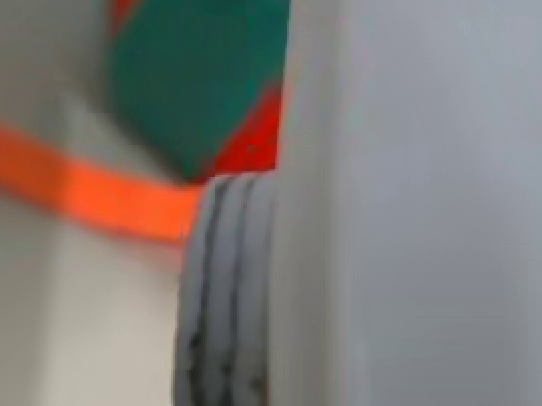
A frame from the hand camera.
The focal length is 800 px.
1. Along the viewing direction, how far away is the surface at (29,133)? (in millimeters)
262 millimeters.
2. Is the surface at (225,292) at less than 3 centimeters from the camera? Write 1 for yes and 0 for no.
0
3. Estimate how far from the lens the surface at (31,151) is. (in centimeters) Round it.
25 centimeters.
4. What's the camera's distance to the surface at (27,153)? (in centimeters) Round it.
25 centimeters.
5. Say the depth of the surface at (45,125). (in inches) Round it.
11 inches.
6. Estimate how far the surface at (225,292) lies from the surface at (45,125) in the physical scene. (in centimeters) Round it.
22 centimeters.
